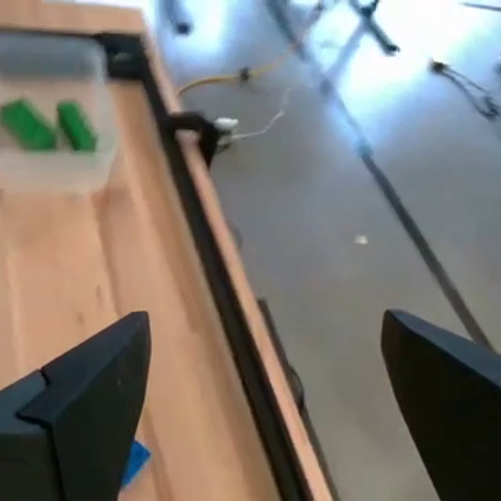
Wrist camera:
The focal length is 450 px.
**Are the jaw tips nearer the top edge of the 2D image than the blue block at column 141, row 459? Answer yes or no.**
yes

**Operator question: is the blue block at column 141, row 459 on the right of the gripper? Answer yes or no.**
no

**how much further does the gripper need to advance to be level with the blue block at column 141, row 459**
approx. 17.9 centimetres

